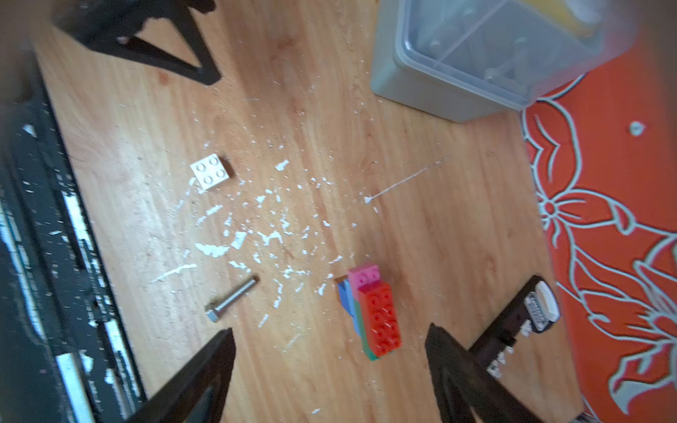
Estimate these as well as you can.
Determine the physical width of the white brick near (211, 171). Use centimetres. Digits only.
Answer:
3.7
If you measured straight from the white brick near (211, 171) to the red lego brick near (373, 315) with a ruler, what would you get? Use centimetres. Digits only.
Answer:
24.6
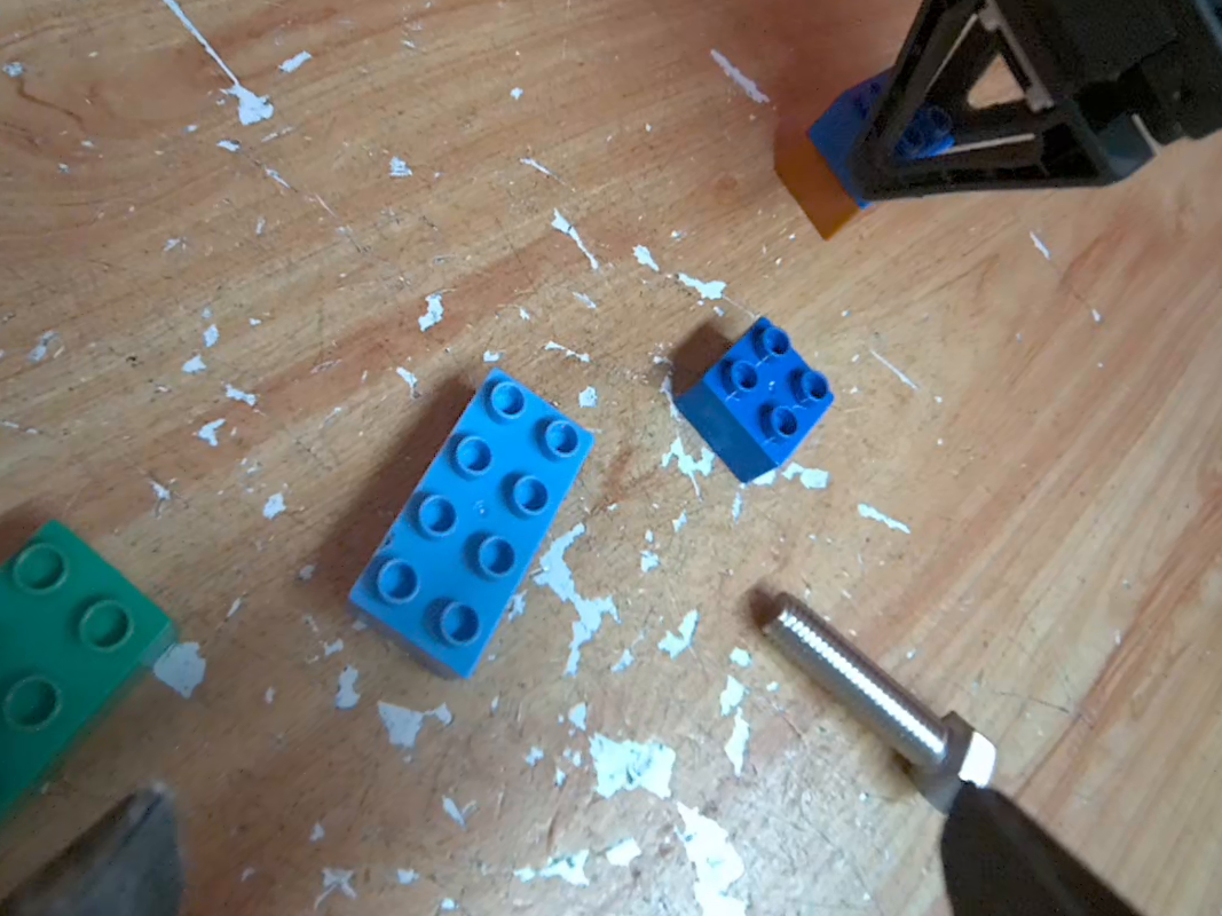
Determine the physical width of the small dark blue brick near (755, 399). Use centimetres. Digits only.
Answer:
3.7
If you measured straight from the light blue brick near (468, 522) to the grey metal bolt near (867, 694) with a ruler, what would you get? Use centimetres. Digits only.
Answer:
11.6
